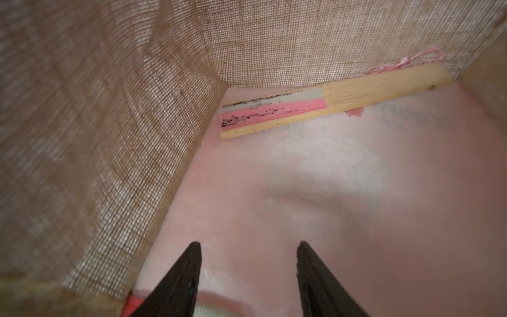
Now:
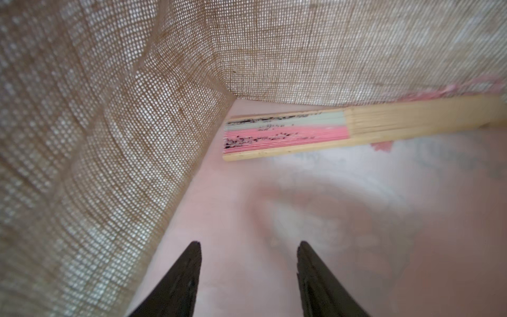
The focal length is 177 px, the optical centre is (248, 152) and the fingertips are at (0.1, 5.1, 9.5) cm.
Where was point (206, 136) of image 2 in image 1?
[204, 117]
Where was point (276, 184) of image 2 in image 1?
[269, 153]
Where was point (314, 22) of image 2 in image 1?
[290, 12]
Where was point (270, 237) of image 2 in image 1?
[266, 196]
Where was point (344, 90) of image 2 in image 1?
[321, 70]
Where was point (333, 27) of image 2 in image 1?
[306, 17]
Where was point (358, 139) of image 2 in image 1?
[334, 107]
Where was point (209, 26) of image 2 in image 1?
[201, 22]
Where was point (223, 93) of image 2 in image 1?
[216, 81]
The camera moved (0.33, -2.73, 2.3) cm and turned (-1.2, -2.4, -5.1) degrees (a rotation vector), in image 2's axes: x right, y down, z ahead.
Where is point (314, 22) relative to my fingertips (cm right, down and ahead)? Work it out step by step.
Same point in image 1: (290, 12)
Lens distortion: small, but non-square pixels can throw off triangulation
Depth by eye ≈ 14.6 cm
Right of the camera ≈ 5.5 cm
Down from the camera ≈ -10.0 cm
Offset = (right, down, depth) - fingertips = (5.5, -10.0, 14.6) - (0.1, 5.1, 9.5) = (5.4, -15.1, 5.1) cm
Is that point where the fingertips would close? no
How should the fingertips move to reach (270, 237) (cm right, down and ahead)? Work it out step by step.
Same point in image 1: (266, 196)
Lens distortion: small
Without the rotation = (266, 196) rotated by (1.2, 2.4, 5.1) degrees = (270, 194)
Disparity in y = 194 - 237 = -43 px
Pixels from centre = 194 - 152 = 42 px
Depth = (focal length · move down - pixels from centre · move ahead) / disparity = (177 · (-2.73) - 42 · 2.3) / (-43) = (-483.21 - 96.6) / (-43) = -579.81 / (-43) = 13.5 cm
Right of the camera ≈ 1.7 cm
Down from the camera ≈ 6.0 cm
Offset = (right, down, depth) - fingertips = (1.7, 6.0, 13.5) - (0.1, 5.1, 9.5) = (1.6, 0.9, 4.0) cm
Is that point where the fingertips would close? no
